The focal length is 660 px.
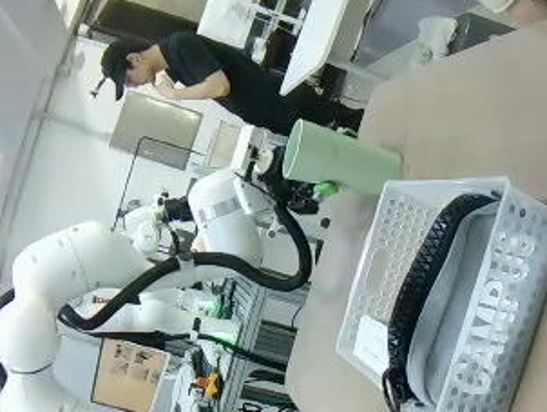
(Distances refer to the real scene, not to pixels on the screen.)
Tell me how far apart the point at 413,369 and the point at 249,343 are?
205.9 centimetres

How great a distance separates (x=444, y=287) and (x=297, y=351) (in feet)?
2.281

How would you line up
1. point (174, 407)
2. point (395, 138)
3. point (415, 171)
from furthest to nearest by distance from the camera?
point (174, 407) > point (395, 138) > point (415, 171)

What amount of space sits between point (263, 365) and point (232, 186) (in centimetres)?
142.9

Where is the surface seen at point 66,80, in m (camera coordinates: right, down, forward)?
(-2.030, -1.248, 6.155)

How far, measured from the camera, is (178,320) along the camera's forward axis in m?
2.495

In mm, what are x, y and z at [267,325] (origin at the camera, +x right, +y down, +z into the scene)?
(-32, 520, 2845)

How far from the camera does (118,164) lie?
6205mm

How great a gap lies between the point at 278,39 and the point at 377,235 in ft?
14.446

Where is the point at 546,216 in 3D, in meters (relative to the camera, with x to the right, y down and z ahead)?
(0.223, 0.005, 0.510)

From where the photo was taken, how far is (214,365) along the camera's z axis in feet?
8.525

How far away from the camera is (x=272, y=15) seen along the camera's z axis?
4.955 m

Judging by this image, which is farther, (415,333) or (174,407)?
(174,407)

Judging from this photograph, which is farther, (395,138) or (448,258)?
(395,138)

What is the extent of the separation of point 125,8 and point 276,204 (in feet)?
20.211

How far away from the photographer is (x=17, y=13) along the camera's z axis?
446.0 centimetres

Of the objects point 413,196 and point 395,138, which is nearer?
point 413,196

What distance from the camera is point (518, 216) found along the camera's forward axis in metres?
0.504

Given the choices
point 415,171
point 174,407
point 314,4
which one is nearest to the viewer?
point 415,171

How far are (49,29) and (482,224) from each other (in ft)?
18.478

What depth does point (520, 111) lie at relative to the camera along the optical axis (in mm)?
657

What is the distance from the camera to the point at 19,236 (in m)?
5.830

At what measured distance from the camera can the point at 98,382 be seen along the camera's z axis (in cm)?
310.8
